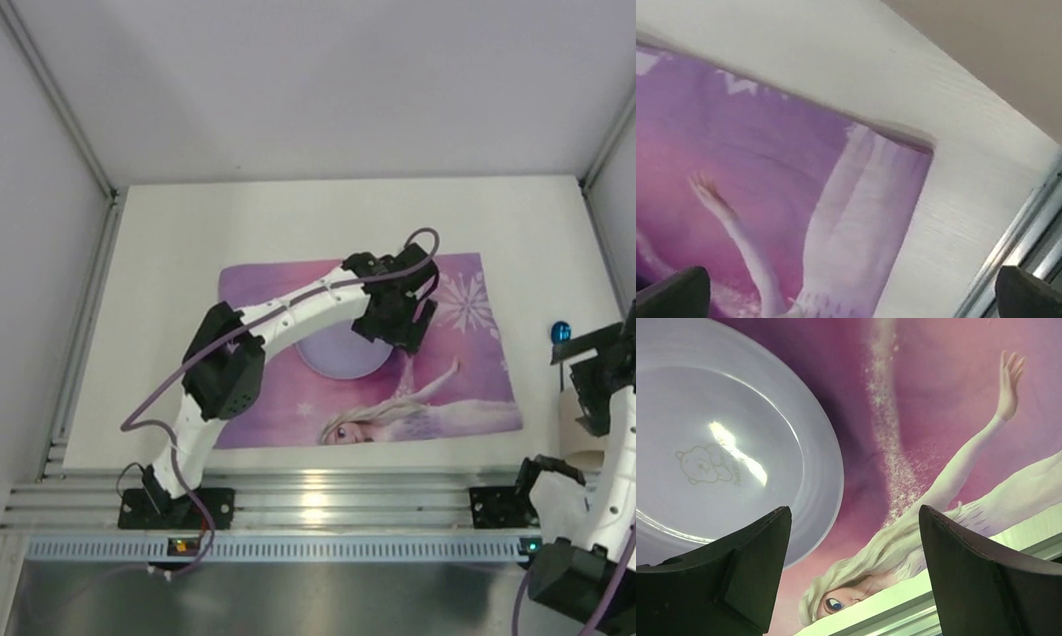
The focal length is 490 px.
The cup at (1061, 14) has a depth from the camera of 175 millimeters.
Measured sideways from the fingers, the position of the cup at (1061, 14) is 76 millimeters to the right.
